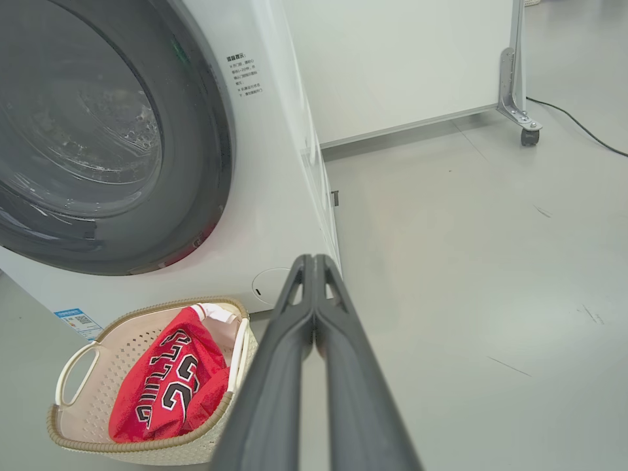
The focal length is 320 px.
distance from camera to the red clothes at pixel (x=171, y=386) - 42.2 cm.
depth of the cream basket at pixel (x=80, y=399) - 43.1 cm.
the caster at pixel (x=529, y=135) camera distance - 86.7 cm.
